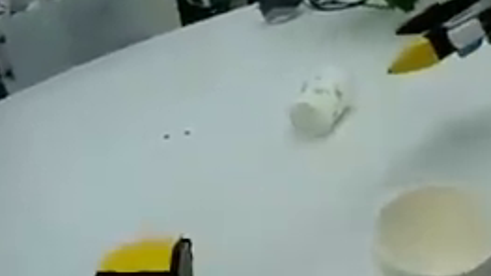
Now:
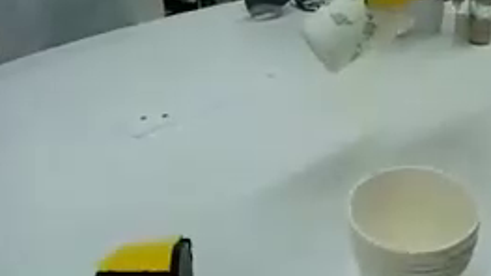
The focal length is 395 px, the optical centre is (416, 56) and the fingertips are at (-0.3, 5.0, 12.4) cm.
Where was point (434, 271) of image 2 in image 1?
out of view
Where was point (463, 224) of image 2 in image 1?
[486, 245]
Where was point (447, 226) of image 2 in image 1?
[470, 247]
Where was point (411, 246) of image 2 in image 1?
[437, 270]
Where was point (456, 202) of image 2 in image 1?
[478, 220]
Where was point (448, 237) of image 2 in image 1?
[473, 258]
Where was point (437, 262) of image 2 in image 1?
out of view
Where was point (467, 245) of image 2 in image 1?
out of view
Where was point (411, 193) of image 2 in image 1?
[435, 214]
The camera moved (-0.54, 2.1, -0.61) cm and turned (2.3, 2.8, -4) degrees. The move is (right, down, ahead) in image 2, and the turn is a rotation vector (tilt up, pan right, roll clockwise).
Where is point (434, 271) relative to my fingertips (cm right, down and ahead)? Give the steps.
Match in image 1: out of view, so can't triangulate
Depth ≈ 18.1 cm
Right of the camera ≈ 0.9 cm
Down from the camera ≈ 11.0 cm
Offset = (right, down, depth) - fingertips = (0.9, 11.0, 18.1) - (-0.3, 5.0, 12.4) = (1.2, 6.0, 5.7) cm
Between the fingers? no
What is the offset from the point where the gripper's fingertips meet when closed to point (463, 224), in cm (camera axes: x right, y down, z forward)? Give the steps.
Match in image 1: (486, 245)
Lens distortion: too large to triangulate
Depth ≈ 20.6 cm
Right of the camera ≈ 2.7 cm
Down from the camera ≈ 9.4 cm
Offset = (right, down, depth) - fingertips = (2.7, 9.4, 20.6) - (-0.3, 5.0, 12.4) = (3.0, 4.4, 8.2) cm
Between the fingers? no
